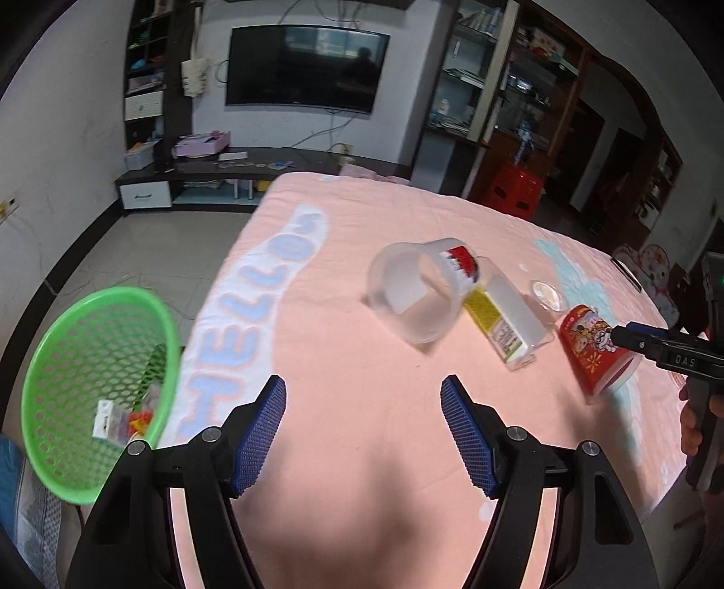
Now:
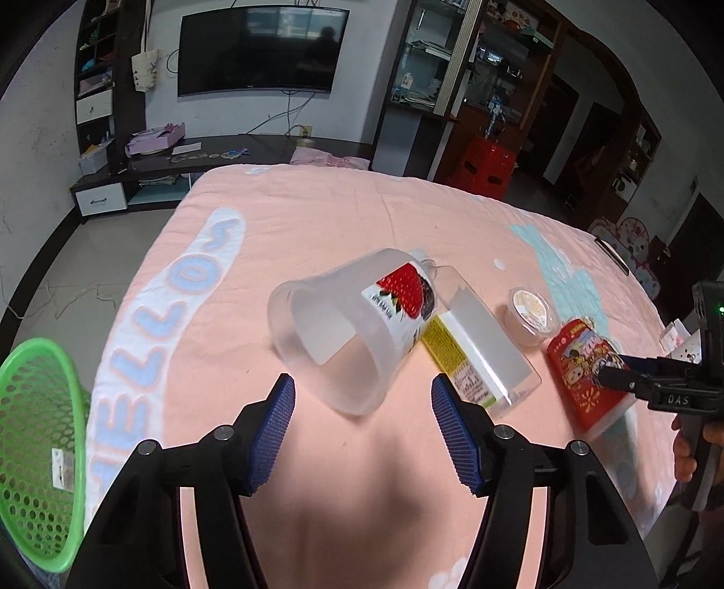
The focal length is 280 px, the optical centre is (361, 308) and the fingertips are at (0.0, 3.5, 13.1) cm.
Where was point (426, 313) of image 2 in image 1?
[474, 278]
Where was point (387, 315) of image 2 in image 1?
[455, 268]
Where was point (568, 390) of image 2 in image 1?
[576, 358]
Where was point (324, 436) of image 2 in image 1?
[402, 361]
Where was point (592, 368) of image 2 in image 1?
[594, 337]
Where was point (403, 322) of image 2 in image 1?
[464, 276]
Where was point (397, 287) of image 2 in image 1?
[458, 256]
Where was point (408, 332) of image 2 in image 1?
[466, 286]
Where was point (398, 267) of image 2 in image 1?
[457, 246]
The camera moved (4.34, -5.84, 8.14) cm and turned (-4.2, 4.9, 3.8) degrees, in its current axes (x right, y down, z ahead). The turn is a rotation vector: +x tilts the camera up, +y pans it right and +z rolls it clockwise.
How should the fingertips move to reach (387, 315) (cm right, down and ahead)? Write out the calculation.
In image 1: (455, 268)
Lens distortion: small
Without the rotation = (455, 268) rotated by (4.2, -4.9, -3.8) degrees = (427, 243)
Parallax in y = 243 − 315 = -72 px
Pixels from centre = 243 − 308 = -65 px
Depth = (focal length × move down − pixels from centre × move ahead) / parallax = (280 × (-5.84) − (-65) × 8.14) / (-72) = (-1635.2 − (-529.1)) / (-72) = -1106.1 / (-72) = 15.4 cm
Right of the camera = (x − centre x) × depth / focal length = (387 − 361) × 15.4 / 280 = 1.4 cm
Down from the camera = (y − centre y) × depth / focal length = (315 − 308) × 15.4 / 280 = 0.4 cm
From the fingertips = (right, down, depth) − fingertips = (1.4, 0.4, 15.4) − (0.0, 3.5, 13.1) = (1.4, -3.1, 2.3) cm
Between the fingers? no
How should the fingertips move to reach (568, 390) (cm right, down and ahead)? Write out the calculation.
In image 1: (576, 358)
Lens distortion: too large to triangulate
Depth ≈ 21.9 cm
Right of the camera ≈ 21.2 cm
Down from the camera ≈ 8.4 cm
From the fingertips = (right, down, depth) − fingertips = (21.2, 8.4, 21.9) − (0.0, 3.5, 13.1) = (21.2, 4.9, 8.8) cm
Between the fingers? no
